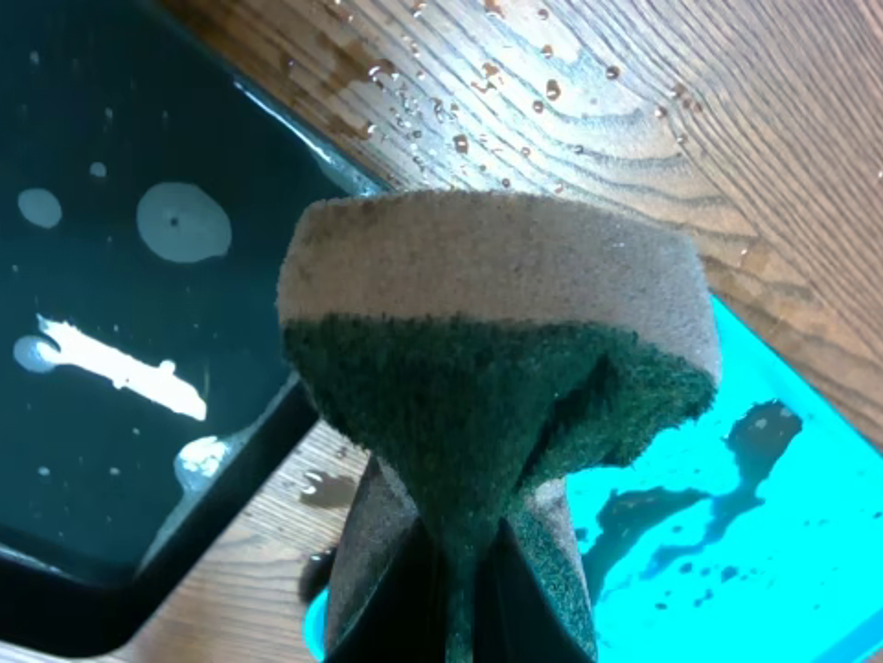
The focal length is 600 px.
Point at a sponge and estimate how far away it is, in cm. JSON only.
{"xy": [499, 319], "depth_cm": 6.4}
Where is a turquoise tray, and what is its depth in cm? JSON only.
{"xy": [773, 553], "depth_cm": 40.2}
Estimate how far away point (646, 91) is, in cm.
24.8
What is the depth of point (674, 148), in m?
0.26
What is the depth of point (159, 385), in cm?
26.3
